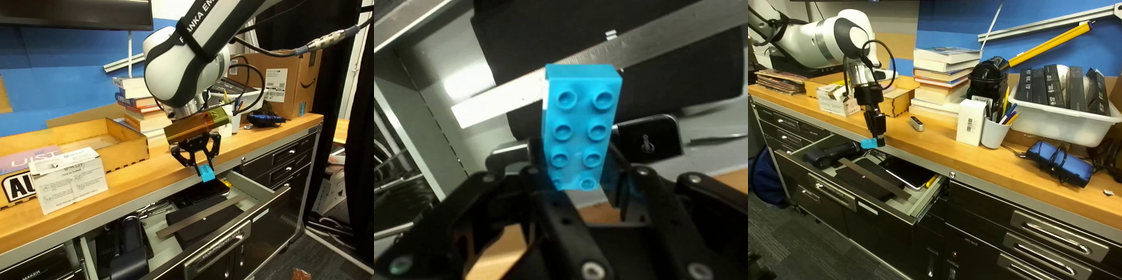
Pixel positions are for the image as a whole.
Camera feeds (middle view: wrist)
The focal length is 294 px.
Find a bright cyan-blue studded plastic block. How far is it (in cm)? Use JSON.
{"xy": [580, 120], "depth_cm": 14.4}
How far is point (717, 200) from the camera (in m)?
0.107
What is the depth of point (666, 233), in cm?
8.1
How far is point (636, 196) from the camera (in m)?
0.111
